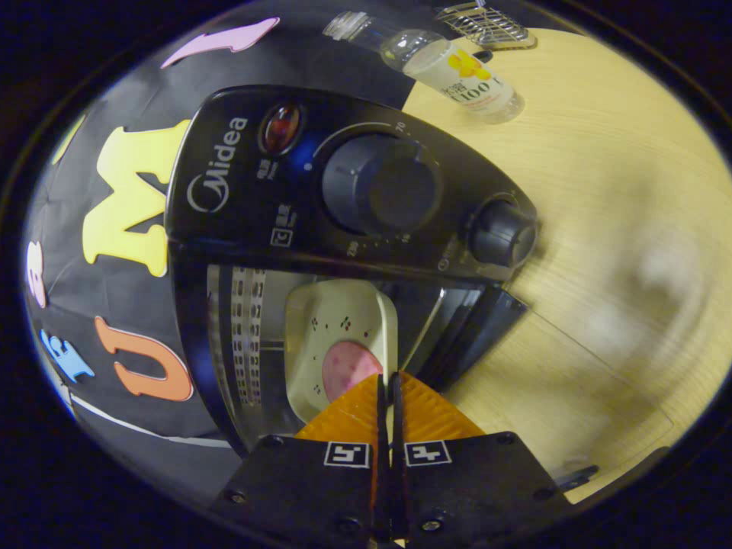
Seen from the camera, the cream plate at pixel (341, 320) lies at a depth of 179 millimeters.
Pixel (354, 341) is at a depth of 163 millimeters.
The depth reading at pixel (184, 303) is 65 millimeters.
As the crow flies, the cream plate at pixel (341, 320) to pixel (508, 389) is 148 millimeters.
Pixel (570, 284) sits 121 millimeters from the camera.
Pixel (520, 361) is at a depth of 145 millimeters.
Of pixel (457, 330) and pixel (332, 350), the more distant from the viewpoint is pixel (332, 350).
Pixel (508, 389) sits 147 millimeters from the camera.
